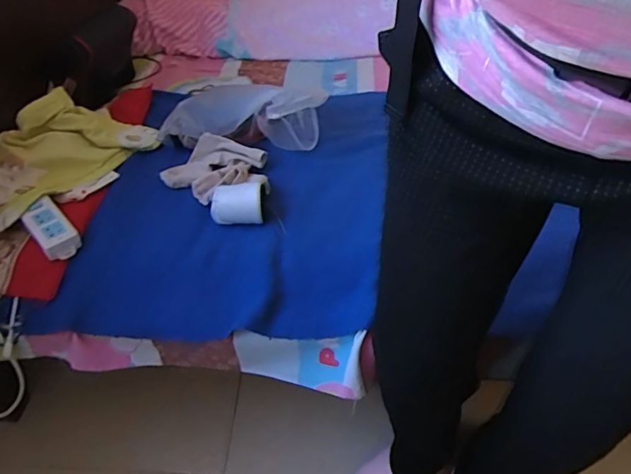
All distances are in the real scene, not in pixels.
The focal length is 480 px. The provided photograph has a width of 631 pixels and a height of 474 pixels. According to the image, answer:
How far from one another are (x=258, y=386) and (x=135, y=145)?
0.59 m

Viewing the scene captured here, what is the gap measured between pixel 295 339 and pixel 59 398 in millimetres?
727

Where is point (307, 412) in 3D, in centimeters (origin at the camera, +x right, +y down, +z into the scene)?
(-2.0, 39.1, 107.8)

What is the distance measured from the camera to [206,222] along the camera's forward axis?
87.7cm

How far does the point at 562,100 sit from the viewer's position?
318 millimetres

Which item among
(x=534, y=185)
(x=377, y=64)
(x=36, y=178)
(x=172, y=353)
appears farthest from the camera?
(x=377, y=64)

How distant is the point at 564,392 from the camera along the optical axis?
496 millimetres

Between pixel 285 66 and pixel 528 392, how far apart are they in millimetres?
1064

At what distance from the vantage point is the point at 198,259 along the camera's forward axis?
0.83 meters

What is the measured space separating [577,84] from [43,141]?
0.94m

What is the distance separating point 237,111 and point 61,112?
0.36 meters

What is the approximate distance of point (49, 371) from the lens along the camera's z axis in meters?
1.08

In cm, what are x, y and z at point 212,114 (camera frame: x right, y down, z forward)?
(-21.1, -24.8, 97.7)

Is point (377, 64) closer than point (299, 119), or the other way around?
point (299, 119)

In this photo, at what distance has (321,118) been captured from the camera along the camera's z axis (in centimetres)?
107.1

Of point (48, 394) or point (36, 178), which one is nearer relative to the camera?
point (36, 178)

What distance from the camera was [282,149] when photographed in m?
1.00

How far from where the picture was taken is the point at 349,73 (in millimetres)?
1293

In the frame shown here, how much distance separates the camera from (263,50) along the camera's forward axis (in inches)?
54.26

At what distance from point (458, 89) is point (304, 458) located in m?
0.86

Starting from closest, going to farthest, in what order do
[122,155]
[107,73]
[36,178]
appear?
[36,178], [122,155], [107,73]

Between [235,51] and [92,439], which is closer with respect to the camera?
[92,439]

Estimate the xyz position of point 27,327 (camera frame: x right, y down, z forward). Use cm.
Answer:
(-46.9, 14.7, 76.3)
